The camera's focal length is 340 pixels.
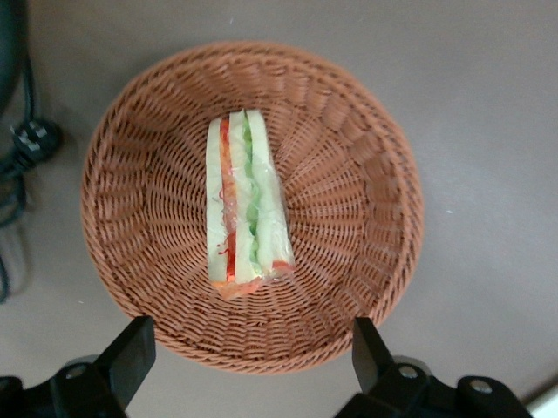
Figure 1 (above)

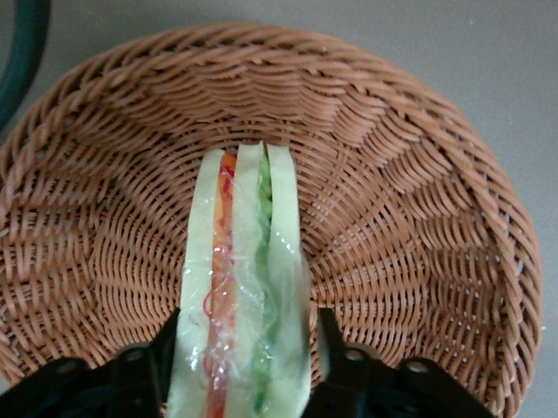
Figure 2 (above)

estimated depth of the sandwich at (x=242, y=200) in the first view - 237 millimeters
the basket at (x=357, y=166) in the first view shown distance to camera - 307 millimeters
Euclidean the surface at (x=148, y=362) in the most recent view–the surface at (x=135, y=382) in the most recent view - 15 millimeters
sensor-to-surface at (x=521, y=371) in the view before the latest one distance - 360 millimeters
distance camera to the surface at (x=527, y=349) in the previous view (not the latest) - 353 millimeters
